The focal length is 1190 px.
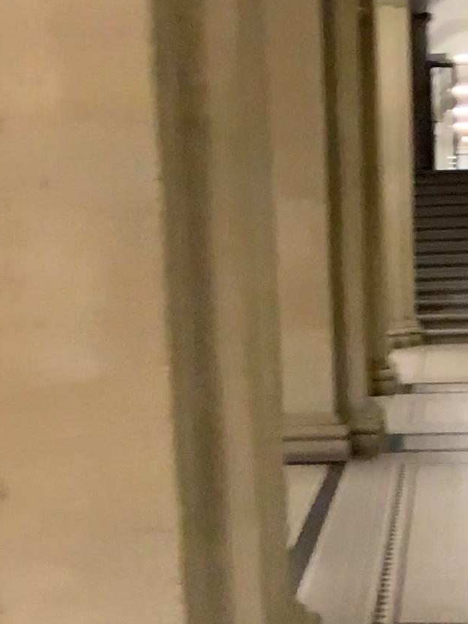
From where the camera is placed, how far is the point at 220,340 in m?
3.32

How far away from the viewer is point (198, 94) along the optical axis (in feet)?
10.6

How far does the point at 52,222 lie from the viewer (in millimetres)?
3195

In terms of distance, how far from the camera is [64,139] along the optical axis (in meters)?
3.17

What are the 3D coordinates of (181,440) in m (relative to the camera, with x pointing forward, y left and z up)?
(3.27, 0.14, -0.35)

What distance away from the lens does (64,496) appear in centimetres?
325

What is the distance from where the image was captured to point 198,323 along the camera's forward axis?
130 inches

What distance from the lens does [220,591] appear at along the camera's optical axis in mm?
3398

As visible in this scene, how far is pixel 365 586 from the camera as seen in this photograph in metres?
4.74

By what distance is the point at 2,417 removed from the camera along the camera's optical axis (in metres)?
3.30
